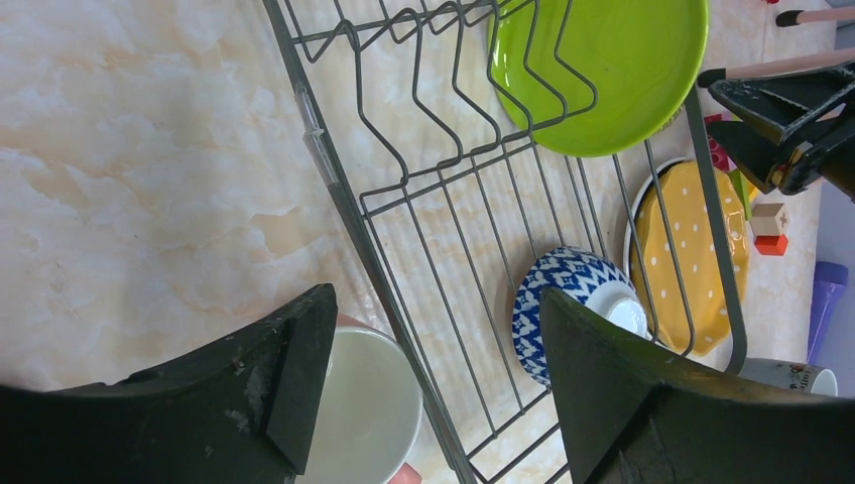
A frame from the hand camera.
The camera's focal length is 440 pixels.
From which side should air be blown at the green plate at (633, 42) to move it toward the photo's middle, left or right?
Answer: right
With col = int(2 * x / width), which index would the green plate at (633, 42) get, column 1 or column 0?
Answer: column 1
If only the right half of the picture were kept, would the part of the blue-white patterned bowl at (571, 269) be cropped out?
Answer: no
